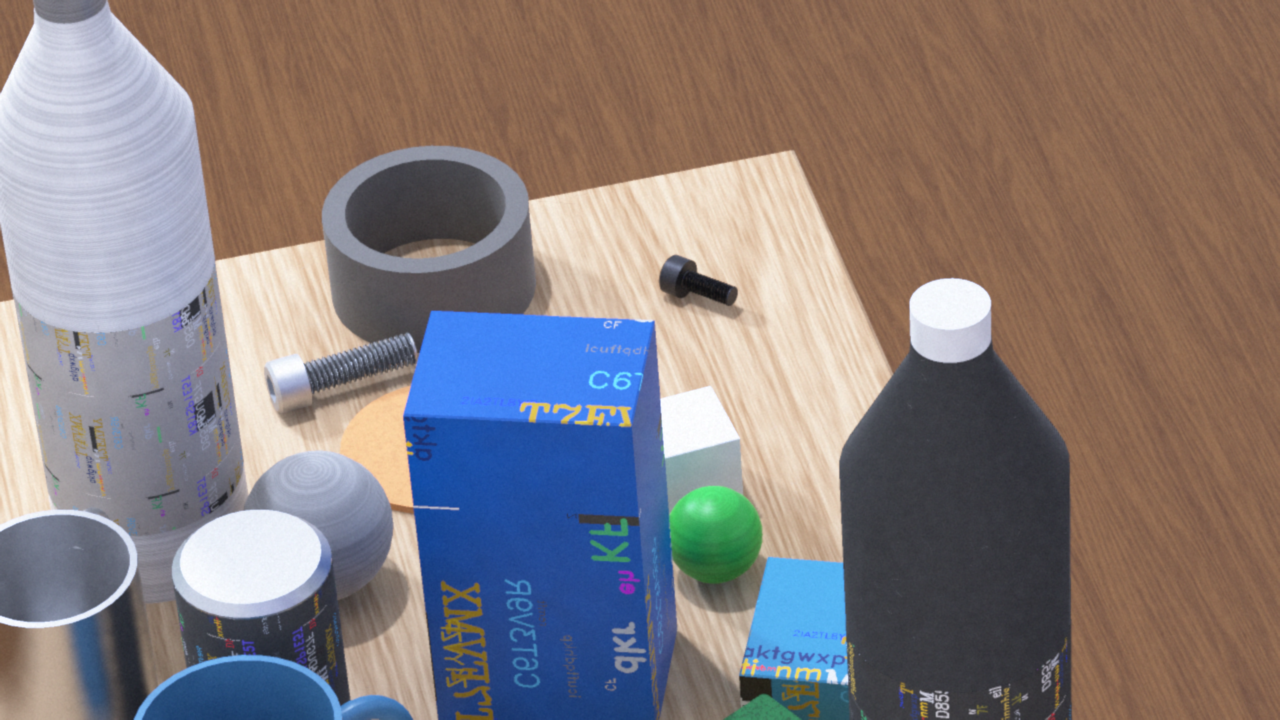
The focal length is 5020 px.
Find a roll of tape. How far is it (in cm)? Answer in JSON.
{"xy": [427, 211], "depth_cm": 240.7}
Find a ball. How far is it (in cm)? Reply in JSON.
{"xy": [715, 534], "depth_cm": 218.6}
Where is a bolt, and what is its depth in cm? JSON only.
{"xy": [333, 370], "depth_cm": 231.9}
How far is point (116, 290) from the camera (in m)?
2.12
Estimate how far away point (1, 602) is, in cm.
211.6
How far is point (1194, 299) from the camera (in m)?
3.43
